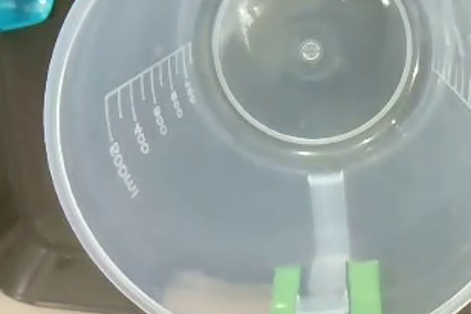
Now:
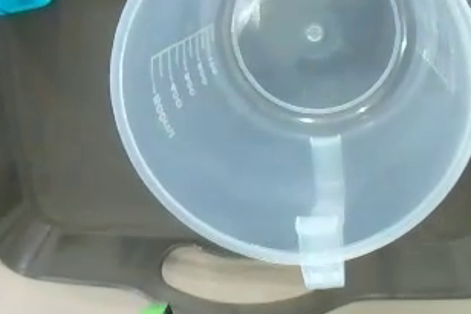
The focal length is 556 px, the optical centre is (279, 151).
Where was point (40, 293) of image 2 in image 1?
out of view
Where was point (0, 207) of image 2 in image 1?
out of view
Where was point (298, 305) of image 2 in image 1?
out of view
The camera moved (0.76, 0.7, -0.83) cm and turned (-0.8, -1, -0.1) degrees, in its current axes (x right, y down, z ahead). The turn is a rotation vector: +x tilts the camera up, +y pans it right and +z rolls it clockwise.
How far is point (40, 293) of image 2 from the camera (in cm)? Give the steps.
Same point in image 1: out of view, so can't triangulate
Estimated depth ≈ 32.0 cm
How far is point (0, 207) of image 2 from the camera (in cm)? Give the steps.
Same point in image 1: out of view, so can't triangulate
Estimated depth ≈ 27.8 cm
